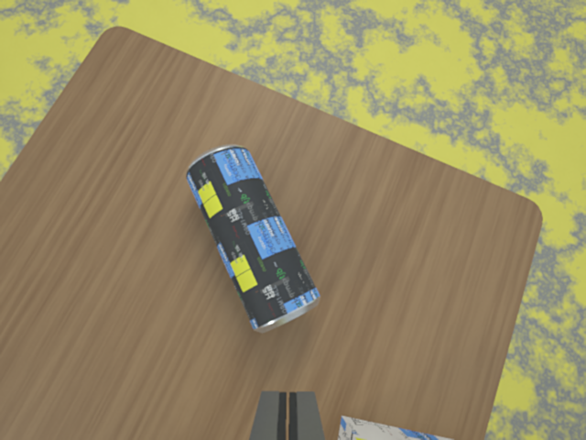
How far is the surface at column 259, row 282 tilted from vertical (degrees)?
Around 70°.
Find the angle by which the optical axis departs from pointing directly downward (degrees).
Around 14°.
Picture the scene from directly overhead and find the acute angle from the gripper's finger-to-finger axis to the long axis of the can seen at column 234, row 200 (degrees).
Around 63°.
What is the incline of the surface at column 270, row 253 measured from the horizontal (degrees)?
Around 13°.
